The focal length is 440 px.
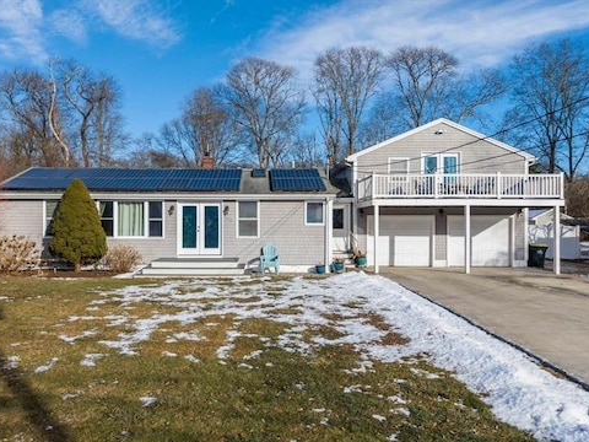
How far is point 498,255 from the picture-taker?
60.1 ft

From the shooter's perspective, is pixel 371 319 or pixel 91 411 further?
pixel 371 319

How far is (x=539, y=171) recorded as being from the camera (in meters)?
33.7

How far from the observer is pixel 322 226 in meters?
15.5

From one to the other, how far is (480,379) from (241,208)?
36.9 feet

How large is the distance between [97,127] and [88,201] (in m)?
27.1

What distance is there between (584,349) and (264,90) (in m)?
35.5

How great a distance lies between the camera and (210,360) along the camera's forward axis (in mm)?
5454

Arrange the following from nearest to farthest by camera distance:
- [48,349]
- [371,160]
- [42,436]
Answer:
[42,436] → [48,349] → [371,160]

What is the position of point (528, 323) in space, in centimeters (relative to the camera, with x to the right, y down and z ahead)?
(389, 172, 778)

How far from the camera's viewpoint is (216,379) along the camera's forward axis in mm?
4784

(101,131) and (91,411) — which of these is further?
(101,131)

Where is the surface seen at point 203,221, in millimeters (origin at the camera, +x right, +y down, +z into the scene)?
(-3162, 21, 15103)

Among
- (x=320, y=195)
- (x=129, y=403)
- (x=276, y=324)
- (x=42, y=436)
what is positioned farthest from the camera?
(x=320, y=195)

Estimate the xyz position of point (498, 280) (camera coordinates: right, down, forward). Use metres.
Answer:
(5.92, 1.74, 13.48)

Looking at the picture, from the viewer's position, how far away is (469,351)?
232 inches

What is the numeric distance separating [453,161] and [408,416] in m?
15.7

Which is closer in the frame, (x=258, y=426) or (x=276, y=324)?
(x=258, y=426)

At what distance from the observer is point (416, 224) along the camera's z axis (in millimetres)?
18090

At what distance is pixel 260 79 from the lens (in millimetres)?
38665

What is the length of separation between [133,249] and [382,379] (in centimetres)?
1173

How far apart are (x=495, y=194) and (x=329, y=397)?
13892mm

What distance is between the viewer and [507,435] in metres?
3.74
